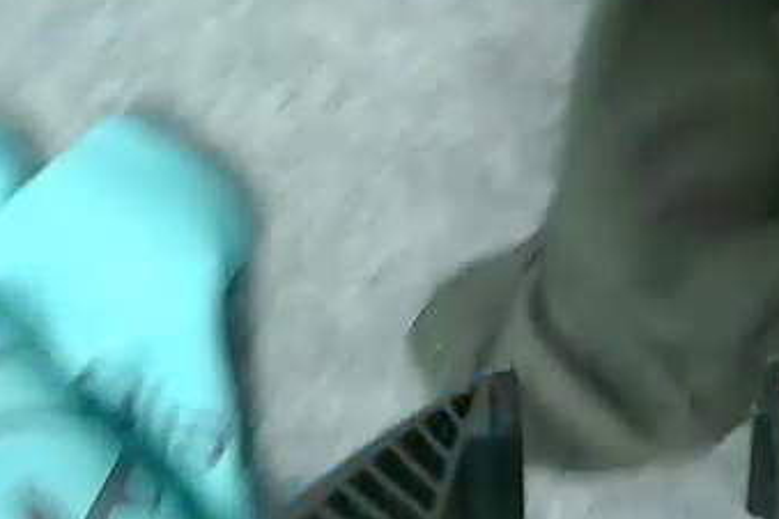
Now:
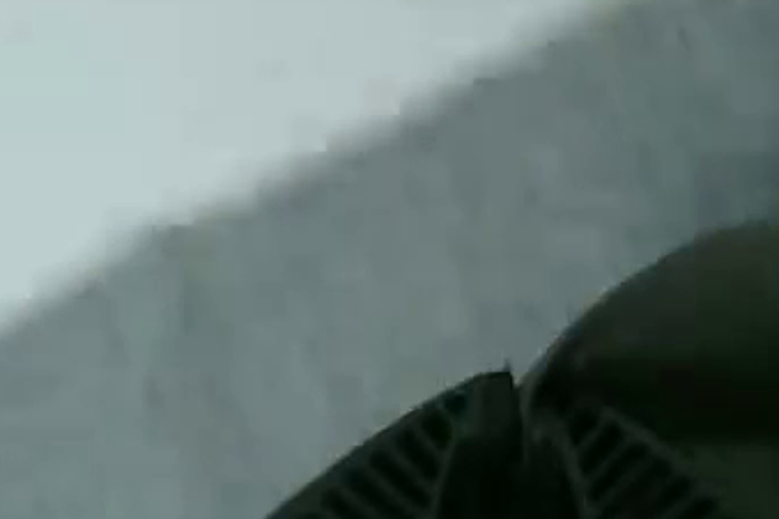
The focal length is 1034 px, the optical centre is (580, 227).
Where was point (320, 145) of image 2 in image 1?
out of view
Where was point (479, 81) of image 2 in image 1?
out of view
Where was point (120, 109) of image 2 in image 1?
out of view
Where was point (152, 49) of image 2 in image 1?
out of view
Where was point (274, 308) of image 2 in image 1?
out of view
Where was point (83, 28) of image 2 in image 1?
out of view
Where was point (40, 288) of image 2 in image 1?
out of view
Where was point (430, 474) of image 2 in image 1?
on the gripper
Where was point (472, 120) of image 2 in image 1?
out of view
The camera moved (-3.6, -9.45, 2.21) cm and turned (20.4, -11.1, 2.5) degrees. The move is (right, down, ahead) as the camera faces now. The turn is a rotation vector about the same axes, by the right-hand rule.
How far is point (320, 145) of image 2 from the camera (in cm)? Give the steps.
In image 1: out of view, so can't triangulate
Estimated depth ≈ 38.3 cm
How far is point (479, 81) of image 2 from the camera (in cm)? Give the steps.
In image 1: out of view, so can't triangulate
Estimated depth ≈ 37.5 cm
